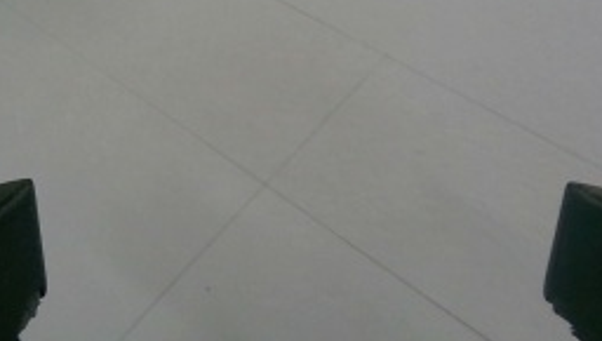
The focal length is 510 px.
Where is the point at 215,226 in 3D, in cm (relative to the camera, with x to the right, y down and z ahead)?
(-3.5, 2.3, 20.1)

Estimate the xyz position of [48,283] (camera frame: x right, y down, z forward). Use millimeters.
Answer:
(-97, 43, 185)

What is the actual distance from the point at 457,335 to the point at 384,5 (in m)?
0.168

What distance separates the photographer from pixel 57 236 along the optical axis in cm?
19.6

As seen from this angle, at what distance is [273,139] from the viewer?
0.225 meters

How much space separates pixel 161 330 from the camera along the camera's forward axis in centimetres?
17.9

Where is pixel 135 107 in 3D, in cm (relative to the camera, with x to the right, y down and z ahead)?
(-7.7, -3.0, 23.1)

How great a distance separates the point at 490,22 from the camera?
26.8 cm

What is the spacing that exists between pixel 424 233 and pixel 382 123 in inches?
2.14

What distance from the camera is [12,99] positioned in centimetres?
23.1

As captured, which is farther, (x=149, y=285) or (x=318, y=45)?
(x=318, y=45)

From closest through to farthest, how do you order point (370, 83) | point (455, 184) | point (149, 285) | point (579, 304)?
point (579, 304) → point (149, 285) → point (455, 184) → point (370, 83)

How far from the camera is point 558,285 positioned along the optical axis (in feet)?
0.320

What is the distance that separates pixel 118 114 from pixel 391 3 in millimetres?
151

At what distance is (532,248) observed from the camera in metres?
0.203

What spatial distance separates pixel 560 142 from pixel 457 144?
0.144 ft

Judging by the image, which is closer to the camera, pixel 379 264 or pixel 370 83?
pixel 379 264

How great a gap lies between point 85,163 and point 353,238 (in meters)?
0.119

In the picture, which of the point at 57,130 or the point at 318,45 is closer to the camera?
the point at 57,130

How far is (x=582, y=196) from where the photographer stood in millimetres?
92

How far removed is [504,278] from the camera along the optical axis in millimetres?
196

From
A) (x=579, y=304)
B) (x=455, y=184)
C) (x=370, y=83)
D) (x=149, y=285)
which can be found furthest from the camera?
(x=370, y=83)

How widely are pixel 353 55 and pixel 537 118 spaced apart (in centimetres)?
8.6
